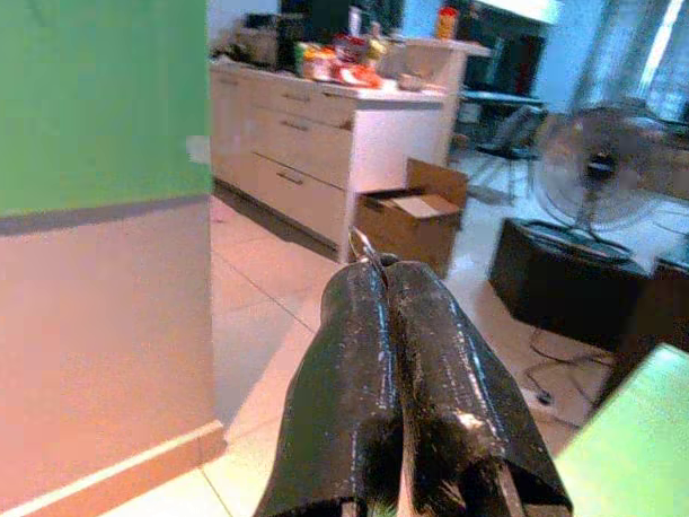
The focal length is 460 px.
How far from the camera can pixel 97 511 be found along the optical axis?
86.6 centimetres

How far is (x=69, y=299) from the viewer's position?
0.705 m

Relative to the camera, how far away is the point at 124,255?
73.2cm

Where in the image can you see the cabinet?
(291,159)

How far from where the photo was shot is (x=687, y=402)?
507 millimetres

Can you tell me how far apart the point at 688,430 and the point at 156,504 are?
2.986 feet

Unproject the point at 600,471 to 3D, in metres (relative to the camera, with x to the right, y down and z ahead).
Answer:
(0.235, 0.195, 0.411)

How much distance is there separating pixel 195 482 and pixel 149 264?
49.8 cm

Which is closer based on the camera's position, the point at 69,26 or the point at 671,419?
the point at 671,419

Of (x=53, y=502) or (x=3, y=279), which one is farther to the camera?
(x=53, y=502)

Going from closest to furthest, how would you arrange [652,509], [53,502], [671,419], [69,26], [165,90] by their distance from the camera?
[652,509], [671,419], [69,26], [165,90], [53,502]

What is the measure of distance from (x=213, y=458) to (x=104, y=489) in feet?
0.719

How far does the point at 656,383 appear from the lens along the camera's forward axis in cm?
53.3

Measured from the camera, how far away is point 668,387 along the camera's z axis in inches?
20.82

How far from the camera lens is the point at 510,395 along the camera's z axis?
0.061m

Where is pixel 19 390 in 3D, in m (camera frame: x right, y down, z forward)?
(-0.509, 0.206, 0.714)

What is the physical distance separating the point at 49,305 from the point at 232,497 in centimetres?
53.0

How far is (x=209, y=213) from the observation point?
2.612 ft
